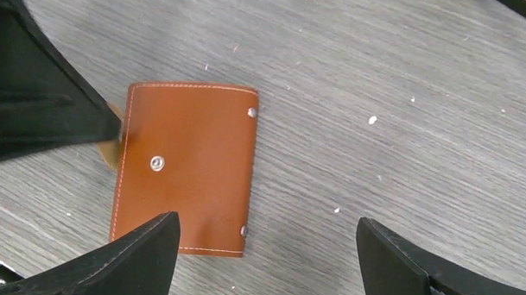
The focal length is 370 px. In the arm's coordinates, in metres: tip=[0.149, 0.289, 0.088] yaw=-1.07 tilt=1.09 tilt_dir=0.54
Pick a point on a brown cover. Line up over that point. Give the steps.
Brown cover: pixel (189, 120)
Spot straight below the gripper: (278, 237)
Gap right in the picture ≈ -0.052 m
Gap up in the picture ≈ 0.070 m
Picture right, in the arm's axes = (cos(yaw), sin(yaw)) = (cos(-1.07), sin(-1.07)) = (0.480, -0.877)
Picture up, in the arm's axes = (-sin(yaw), cos(yaw)) = (0.877, 0.480)
Move = gap right · picture right + gap up · picture up = -0.052 · (0.480, -0.877) + 0.070 · (0.877, 0.480) = (0.036, 0.079) m
Target = tip + move = (0.149, 0.289) + (0.036, 0.079) = (0.185, 0.368) m
Distance to move = √(0.036² + 0.079²) = 0.087 m
Already lined up (within 0.02 m)? 0.087 ≥ 0.02, so no
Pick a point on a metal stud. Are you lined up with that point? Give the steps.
Metal stud: pixel (158, 161)
Spot straight below the gripper: (278, 237)
Gap right in the picture ≈ -0.070 m
Gap up in the picture ≈ 0.045 m
Picture right, in the arm's axes = (cos(yaw), sin(yaw)) = (cos(-1.07), sin(-1.07)) = (0.480, -0.877)
Picture up, in the arm's axes = (-sin(yaw), cos(yaw)) = (0.877, 0.480)
Move = gap right · picture right + gap up · picture up = -0.070 · (0.480, -0.877) + 0.045 · (0.877, 0.480) = (0.006, 0.083) m
Target = tip + move = (0.149, 0.289) + (0.006, 0.083) = (0.155, 0.372) m
Distance to move = √(0.006² + 0.083²) = 0.083 m
Lined up (within 0.02 m)? 0.083 ≥ 0.02, so no
